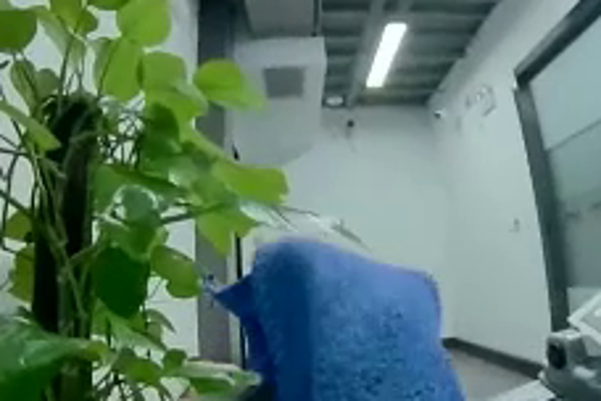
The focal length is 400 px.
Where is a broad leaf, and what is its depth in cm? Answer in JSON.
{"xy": [222, 80], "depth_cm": 70.9}
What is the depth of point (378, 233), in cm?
460.7
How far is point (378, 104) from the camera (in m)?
4.99
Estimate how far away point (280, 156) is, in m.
4.68
